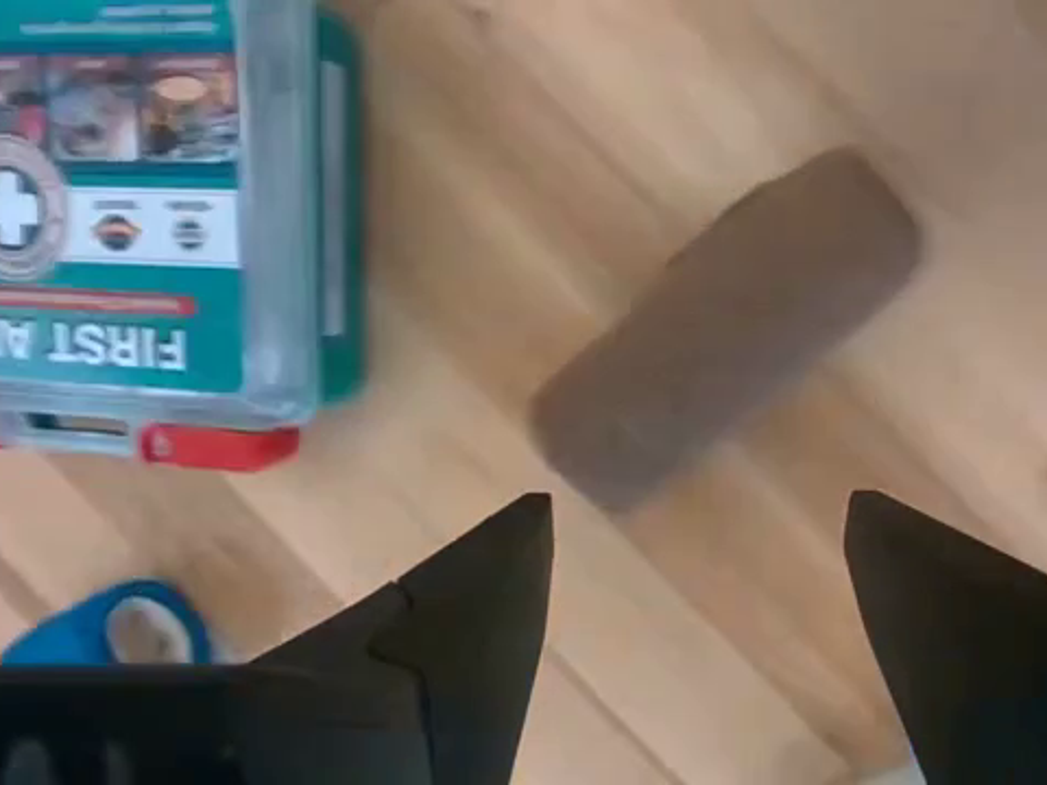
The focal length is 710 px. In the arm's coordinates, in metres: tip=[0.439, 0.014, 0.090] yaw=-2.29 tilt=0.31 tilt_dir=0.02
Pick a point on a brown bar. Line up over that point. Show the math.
Brown bar: pixel (729, 328)
Where the gripper would land: (740, 418)
Error right in the picture ~ -0.003 m
Error up in the picture ~ 0.026 m
Picture right, in the arm's axes = (cos(yaw), sin(yaw)) = (cos(-2.29), sin(-2.29)) = (-0.659, -0.752)
Picture up, in the arm's axes = (-sin(yaw), cos(yaw)) = (0.752, -0.659)
Move = error right * picture right + error up * picture up = -0.003 * (-0.659, -0.752) + 0.026 * (0.752, -0.659) = (0.022, -0.015) m
Goal = tip + move = (0.439, 0.014) + (0.022, -0.015) = (0.461, -0.001) m
Distance to move = sqrt(0.022**2 + (-0.015)**2) = 0.027 m
Lined up before the move (within 0.02 m)? 0.027 >= 0.02, so no
